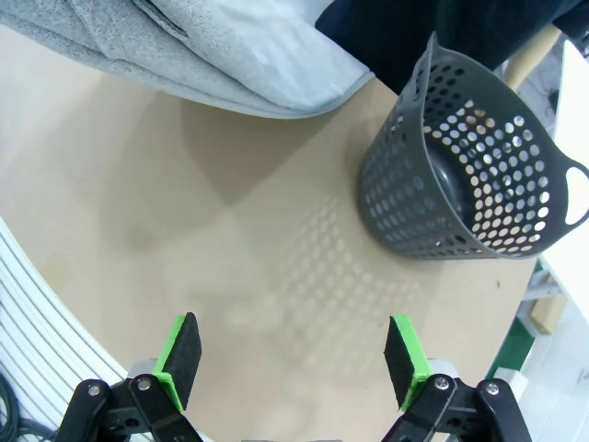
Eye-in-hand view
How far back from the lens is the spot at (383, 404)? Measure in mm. 408 mm.
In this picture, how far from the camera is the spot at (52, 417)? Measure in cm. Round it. 31 cm.
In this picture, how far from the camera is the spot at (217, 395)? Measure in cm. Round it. 37 cm.
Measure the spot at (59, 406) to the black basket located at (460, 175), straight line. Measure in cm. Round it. 67 cm.
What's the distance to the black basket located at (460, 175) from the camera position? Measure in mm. 472 mm.
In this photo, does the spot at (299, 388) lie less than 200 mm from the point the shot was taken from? No.
